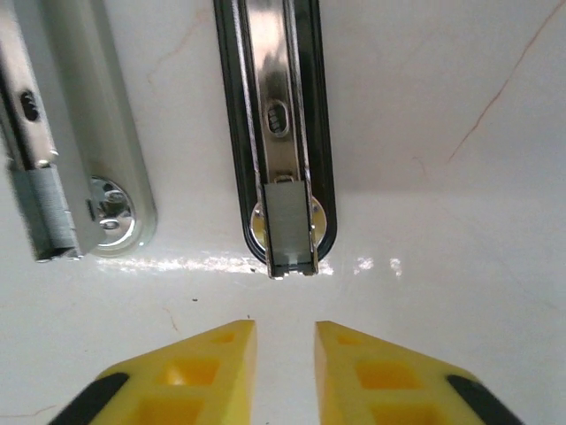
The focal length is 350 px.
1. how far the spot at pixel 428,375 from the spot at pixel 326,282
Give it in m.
My estimate is 0.09 metres.
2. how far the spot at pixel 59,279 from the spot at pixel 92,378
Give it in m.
My estimate is 0.06 metres.
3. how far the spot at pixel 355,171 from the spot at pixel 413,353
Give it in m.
My estimate is 0.08 metres.
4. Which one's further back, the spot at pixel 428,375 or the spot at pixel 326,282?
That would be the spot at pixel 326,282.
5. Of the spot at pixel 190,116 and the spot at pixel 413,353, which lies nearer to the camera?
It looks like the spot at pixel 413,353 is nearer.
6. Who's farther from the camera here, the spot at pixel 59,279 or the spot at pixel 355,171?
The spot at pixel 59,279 is the farther one.
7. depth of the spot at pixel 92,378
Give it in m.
That's 0.17 metres.
